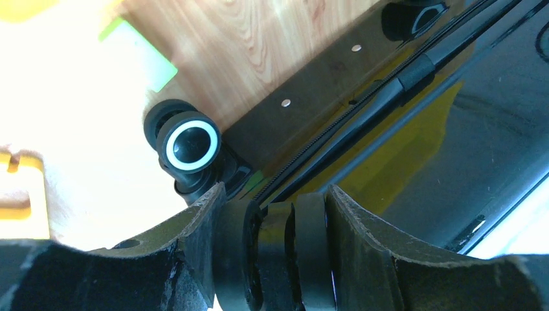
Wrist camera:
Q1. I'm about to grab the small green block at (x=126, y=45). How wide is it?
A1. Best guess: 2.3 cm.

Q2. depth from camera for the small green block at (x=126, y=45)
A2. Looks like 19.6 cm.

